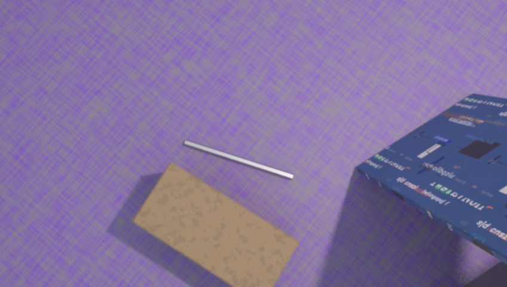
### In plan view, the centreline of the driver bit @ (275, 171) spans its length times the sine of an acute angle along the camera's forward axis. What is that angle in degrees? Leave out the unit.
18

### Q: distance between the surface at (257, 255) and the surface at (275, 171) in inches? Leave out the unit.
2.2

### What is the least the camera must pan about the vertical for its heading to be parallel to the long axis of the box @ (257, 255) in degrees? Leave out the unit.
55

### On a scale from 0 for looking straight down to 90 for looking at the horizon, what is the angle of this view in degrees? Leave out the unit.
9

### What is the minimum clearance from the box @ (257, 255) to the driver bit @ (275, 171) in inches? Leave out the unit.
0.5

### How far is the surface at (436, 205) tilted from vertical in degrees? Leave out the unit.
23

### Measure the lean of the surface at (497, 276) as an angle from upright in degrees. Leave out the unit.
0

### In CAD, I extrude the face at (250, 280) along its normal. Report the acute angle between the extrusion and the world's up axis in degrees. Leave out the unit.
0

